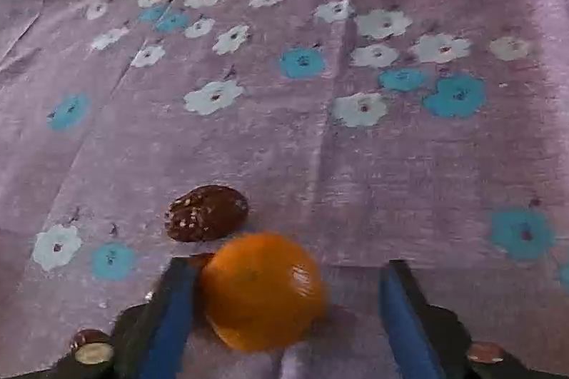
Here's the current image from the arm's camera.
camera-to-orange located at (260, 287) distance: 114 millimeters
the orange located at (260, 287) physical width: 34 millimeters
